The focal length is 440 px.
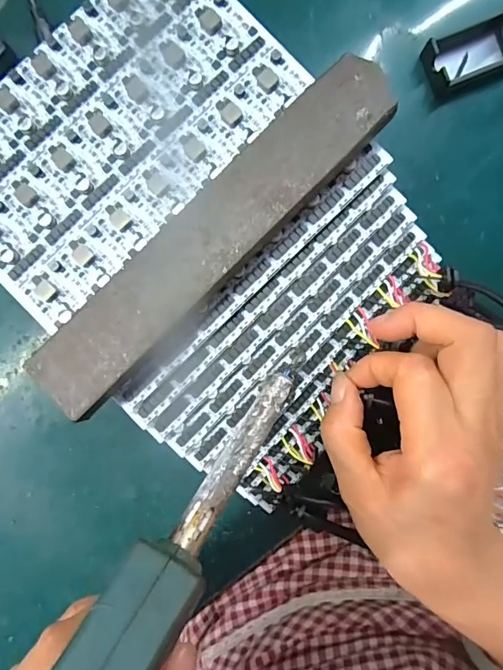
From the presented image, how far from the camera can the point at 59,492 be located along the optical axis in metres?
0.272

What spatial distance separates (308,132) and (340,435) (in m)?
0.140

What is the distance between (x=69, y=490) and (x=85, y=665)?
158mm

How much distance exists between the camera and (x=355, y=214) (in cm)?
22.0

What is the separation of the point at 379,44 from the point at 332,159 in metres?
0.135

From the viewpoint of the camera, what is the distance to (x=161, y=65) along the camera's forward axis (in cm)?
21.5

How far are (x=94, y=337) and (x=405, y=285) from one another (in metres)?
0.168

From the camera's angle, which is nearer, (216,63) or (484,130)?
(216,63)

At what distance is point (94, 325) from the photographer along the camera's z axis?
0.190 m

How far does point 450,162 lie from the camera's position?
0.904 ft

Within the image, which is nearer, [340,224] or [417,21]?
[340,224]

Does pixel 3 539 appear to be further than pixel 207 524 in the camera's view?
Yes

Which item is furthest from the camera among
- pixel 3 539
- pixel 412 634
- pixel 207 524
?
pixel 412 634

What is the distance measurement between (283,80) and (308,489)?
0.737ft

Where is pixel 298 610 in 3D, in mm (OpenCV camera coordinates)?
(34, 201, 323)

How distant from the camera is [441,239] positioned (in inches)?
10.86

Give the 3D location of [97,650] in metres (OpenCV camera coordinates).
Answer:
(-0.045, 0.092, 0.130)

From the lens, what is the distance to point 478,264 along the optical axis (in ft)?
0.903

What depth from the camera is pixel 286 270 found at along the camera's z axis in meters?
0.217

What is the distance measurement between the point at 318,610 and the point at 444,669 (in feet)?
0.275

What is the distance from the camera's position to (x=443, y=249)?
275 millimetres

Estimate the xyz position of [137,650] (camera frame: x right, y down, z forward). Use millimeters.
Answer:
(-34, 94, 131)

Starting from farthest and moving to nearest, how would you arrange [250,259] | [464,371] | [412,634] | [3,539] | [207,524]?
1. [412,634]
2. [3,539]
3. [250,259]
4. [464,371]
5. [207,524]
